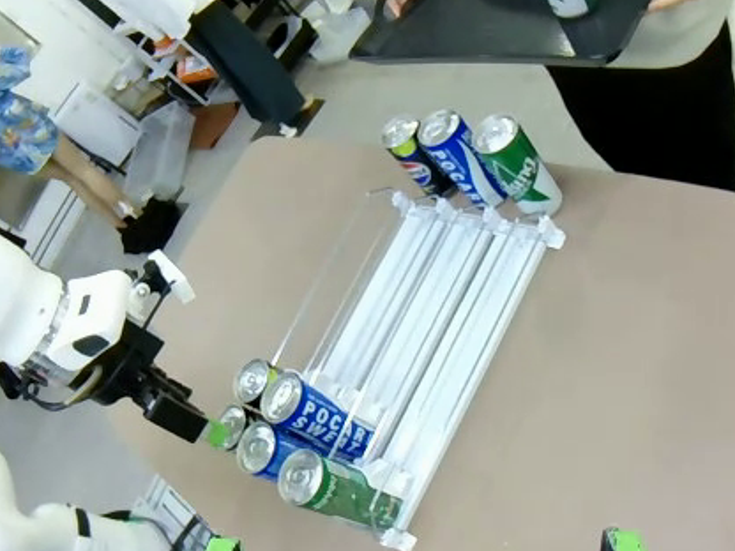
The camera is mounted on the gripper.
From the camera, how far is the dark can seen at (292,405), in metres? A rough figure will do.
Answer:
0.60 m.
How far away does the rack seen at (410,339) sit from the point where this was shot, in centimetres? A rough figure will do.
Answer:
74 cm.
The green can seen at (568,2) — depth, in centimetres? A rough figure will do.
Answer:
59 cm.
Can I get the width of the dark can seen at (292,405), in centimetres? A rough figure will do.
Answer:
5 cm.
